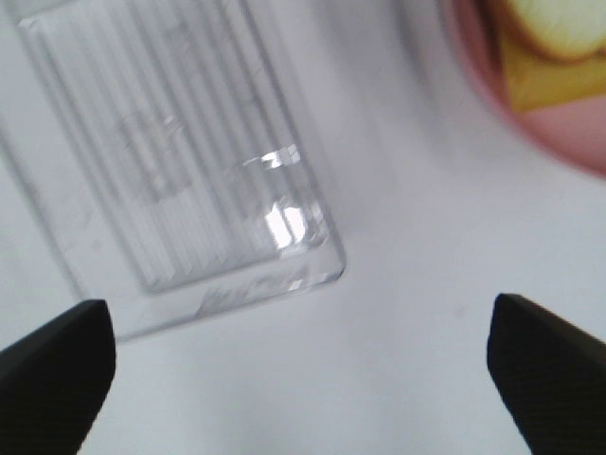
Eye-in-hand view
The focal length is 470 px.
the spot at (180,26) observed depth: 25.0 cm
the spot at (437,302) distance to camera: 27.4 cm
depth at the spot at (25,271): 28.3 cm
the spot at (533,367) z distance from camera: 10.1 cm
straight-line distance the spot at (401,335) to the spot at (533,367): 18.4 cm
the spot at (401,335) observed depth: 28.0 cm
